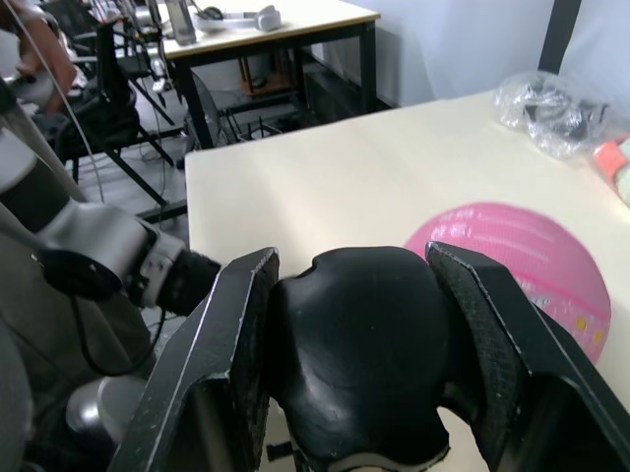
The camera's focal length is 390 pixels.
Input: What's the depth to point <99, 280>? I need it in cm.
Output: About 32 cm.
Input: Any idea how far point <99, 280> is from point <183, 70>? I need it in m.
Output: About 1.32 m.
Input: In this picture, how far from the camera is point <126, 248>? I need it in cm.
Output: About 33 cm.
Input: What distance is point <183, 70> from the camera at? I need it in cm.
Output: About 142 cm.
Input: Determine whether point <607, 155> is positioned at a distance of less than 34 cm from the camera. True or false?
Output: False.
